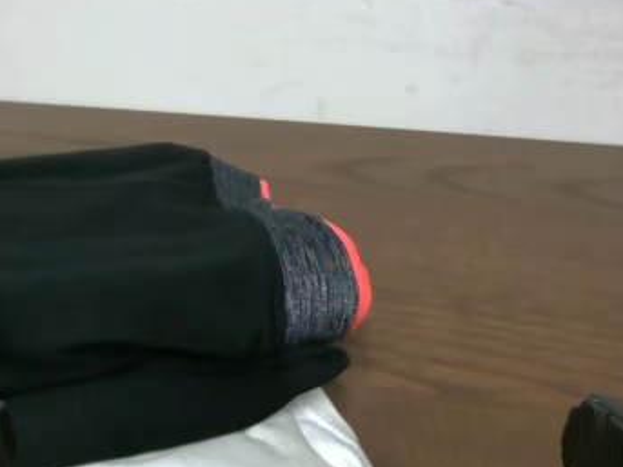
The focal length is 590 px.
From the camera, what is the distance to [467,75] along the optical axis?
0.579m

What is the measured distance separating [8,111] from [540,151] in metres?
0.546

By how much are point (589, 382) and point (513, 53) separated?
0.348 meters

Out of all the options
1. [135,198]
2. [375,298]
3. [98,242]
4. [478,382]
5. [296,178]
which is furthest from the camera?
[296,178]

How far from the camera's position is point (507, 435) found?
0.977 ft

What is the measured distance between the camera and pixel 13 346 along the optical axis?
0.190 m

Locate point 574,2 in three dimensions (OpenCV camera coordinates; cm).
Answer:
(23.8, -20.9, 53.4)

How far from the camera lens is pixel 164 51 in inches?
23.35

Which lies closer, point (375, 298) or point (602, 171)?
point (375, 298)

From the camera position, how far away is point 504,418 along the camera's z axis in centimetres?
30.6

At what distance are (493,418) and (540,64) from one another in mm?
388

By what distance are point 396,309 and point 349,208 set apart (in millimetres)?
123

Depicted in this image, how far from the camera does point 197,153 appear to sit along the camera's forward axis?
34.7 centimetres

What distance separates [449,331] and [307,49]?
1.106 ft

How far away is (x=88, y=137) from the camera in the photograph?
56.6 centimetres

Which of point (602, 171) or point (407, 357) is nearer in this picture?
point (407, 357)

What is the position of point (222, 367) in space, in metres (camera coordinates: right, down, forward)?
(-0.034, 0.051, 0.224)

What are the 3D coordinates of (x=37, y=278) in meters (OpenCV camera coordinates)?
(-0.096, 0.016, 0.202)

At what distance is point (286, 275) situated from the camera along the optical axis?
24.4cm

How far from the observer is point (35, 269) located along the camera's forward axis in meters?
0.206

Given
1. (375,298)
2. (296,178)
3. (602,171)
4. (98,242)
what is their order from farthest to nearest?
(602,171) > (296,178) > (375,298) > (98,242)

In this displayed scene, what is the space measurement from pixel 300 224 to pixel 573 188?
337 millimetres

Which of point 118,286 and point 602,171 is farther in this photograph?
point 602,171
